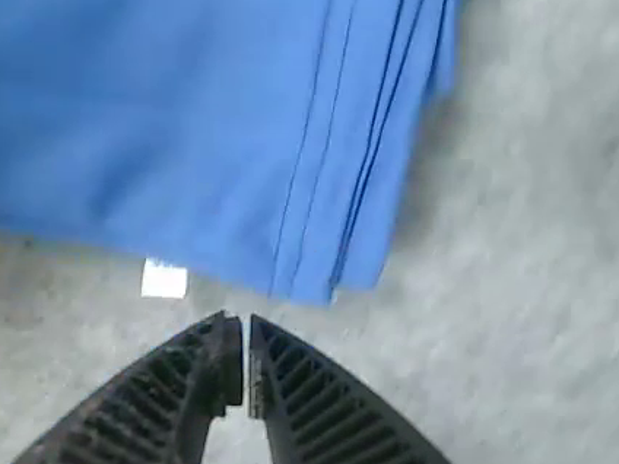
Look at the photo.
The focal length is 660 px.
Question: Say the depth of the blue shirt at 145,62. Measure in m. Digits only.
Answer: 0.205

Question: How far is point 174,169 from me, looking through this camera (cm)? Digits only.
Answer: 21.2

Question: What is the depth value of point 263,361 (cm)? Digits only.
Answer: 12.3

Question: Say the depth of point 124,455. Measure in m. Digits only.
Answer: 0.092

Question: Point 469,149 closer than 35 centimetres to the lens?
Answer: yes

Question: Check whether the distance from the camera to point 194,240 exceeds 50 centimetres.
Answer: no

